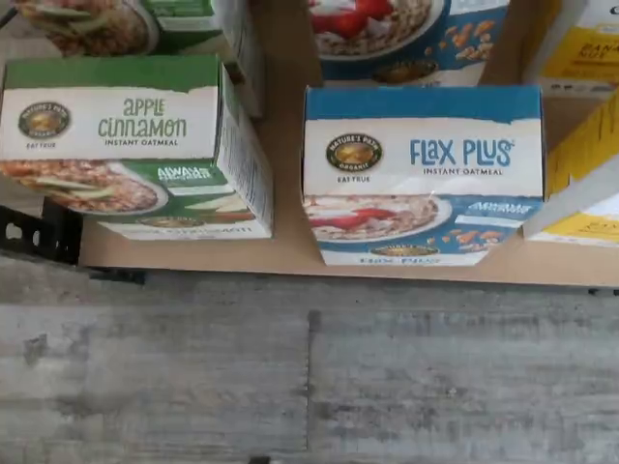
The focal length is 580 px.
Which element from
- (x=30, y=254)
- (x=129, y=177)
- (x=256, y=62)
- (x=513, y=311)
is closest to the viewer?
(x=129, y=177)

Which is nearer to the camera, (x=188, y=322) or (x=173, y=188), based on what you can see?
(x=173, y=188)

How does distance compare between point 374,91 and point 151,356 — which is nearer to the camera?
point 374,91

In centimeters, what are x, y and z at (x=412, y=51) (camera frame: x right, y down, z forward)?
(6.6, -13.4, 41.1)

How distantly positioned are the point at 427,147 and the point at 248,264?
0.25 metres

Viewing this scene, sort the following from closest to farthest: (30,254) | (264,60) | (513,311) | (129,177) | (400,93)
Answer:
(400,93) < (129,177) < (30,254) < (264,60) < (513,311)

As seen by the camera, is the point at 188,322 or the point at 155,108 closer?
the point at 155,108

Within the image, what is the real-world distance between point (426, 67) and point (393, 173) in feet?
0.56

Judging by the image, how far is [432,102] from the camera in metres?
0.30

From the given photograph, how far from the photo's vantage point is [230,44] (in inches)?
15.80

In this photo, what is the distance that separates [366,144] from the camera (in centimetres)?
30.3

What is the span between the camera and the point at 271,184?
495 millimetres

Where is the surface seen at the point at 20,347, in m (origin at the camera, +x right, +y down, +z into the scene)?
(-0.302, 0.107, 0.598)

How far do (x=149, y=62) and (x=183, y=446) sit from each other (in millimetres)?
384

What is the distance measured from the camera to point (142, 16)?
37.4 cm

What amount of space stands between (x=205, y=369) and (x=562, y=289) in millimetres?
352

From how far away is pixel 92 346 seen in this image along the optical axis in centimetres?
59.1

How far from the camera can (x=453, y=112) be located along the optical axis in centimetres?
30.3

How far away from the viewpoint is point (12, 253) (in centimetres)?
40.4

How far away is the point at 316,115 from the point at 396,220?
0.08 meters

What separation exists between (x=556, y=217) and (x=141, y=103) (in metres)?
0.28

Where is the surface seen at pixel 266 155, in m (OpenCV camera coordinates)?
(-0.046, -0.078, 0.518)

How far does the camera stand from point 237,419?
1.857 feet
